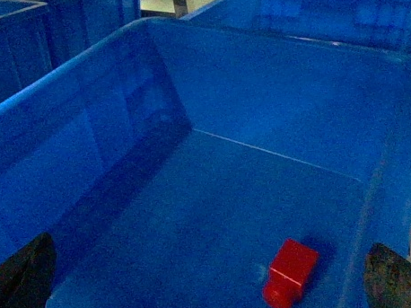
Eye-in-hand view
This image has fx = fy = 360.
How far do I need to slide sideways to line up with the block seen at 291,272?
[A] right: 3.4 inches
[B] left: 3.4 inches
A
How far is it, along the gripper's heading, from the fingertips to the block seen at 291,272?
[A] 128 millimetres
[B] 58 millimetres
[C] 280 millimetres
A
